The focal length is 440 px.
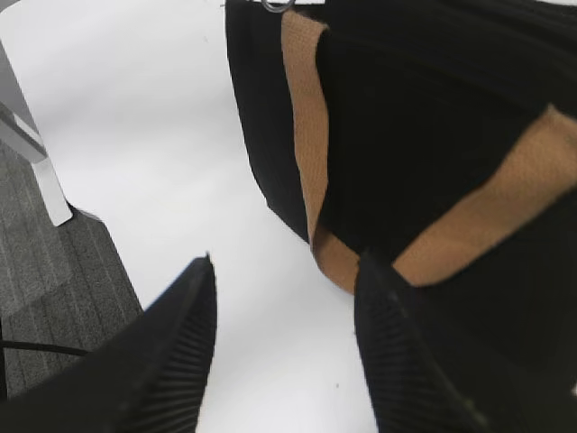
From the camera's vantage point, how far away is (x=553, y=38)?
0.540 ft

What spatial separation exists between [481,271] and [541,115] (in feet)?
0.27

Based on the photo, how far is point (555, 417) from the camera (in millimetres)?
56

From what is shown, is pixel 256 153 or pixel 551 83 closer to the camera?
pixel 551 83

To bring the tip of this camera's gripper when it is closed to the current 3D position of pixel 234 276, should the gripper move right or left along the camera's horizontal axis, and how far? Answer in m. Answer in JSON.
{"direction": "left", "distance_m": 0.044}

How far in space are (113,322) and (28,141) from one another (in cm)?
66.7

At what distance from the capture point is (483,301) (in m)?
0.22

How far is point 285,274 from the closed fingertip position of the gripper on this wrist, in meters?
0.23

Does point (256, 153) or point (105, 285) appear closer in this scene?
point (256, 153)

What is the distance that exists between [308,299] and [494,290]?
5.95 inches

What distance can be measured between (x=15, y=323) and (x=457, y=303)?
1.45 m

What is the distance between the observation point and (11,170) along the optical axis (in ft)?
5.47

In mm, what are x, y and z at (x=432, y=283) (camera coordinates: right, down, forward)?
(77, 45, 240)

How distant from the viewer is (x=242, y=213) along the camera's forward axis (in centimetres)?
39.2

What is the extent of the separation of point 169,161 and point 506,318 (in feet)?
1.11

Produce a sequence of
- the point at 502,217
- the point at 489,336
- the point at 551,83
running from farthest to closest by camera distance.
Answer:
the point at 489,336
the point at 502,217
the point at 551,83

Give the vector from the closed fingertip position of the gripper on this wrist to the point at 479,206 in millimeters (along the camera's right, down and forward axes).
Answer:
(83, -23, 72)

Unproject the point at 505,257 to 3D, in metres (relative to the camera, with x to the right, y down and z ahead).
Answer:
(0.096, 0.026, 0.199)

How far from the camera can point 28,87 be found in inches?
22.75

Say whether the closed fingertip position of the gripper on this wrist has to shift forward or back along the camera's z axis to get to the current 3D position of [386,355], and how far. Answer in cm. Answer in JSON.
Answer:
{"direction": "back", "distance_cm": 2.8}

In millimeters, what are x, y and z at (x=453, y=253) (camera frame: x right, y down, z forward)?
(80, 26, 217)

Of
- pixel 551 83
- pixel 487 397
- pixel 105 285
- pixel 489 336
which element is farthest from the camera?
pixel 105 285

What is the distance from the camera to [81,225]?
4.746 ft

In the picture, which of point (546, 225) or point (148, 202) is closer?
point (546, 225)

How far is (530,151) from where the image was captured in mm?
169

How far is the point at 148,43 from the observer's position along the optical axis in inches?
21.96

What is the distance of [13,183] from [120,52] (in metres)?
1.33
